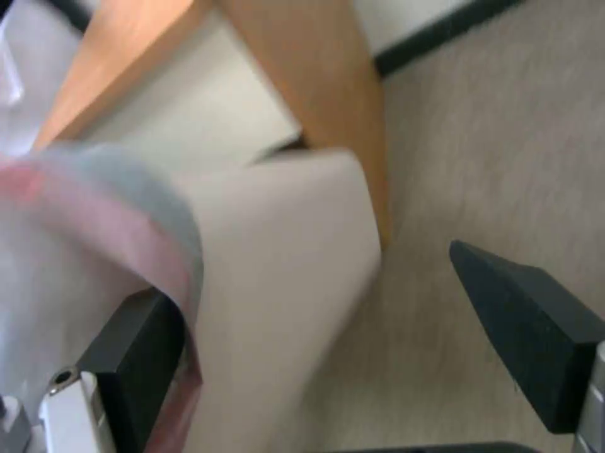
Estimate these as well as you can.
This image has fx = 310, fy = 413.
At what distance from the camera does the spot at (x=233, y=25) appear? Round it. 28 cm
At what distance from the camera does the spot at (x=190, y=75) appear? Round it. 32 cm
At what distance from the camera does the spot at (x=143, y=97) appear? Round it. 34 cm
